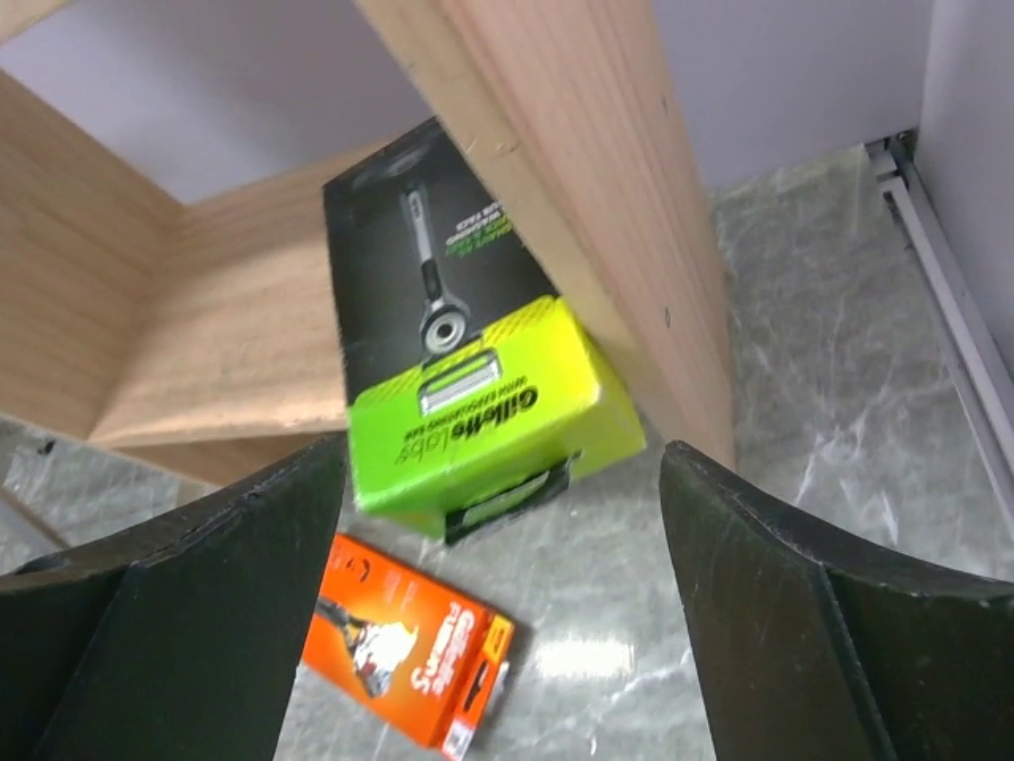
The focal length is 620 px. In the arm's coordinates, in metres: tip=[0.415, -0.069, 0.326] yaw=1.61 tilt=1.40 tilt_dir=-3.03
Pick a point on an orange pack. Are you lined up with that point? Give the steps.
Orange pack: at (414, 649)
Where the gripper would land if it went straight down: (723, 624)
Gap right in the picture ≈ -0.218 m
Gap up in the picture ≈ -0.007 m
Picture right, in the arm's axes = (cos(yaw), sin(yaw)) = (cos(1.61), sin(1.61)) = (-0.039, 0.999)
Picture up, in the arm's axes = (-sin(yaw), cos(yaw)) = (-0.999, -0.039)
Move = gap right × picture right + gap up × picture up = -0.218 × (-0.039, 0.999) + (-0.007) × (-0.999, -0.039) = (0.015, -0.218) m
Target = tip + move = (0.415, -0.069) + (0.015, -0.218) = (0.430, -0.287) m
Length of the move = √(0.015² + (-0.218)²) = 0.219 m
Lined up (within 0.02 m)? 0.219 ≥ 0.02, so no
